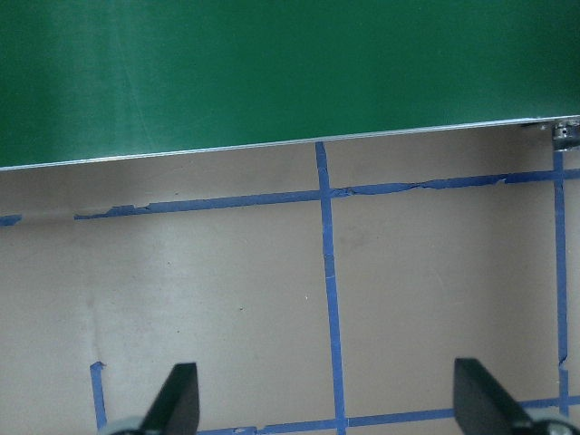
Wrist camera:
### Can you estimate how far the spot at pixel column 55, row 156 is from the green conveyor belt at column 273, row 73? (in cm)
19

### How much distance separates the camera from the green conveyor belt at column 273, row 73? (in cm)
34

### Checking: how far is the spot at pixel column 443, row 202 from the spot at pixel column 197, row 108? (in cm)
26

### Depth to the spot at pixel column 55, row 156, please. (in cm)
34

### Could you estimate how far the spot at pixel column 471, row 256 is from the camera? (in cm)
43

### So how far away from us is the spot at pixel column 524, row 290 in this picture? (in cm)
44

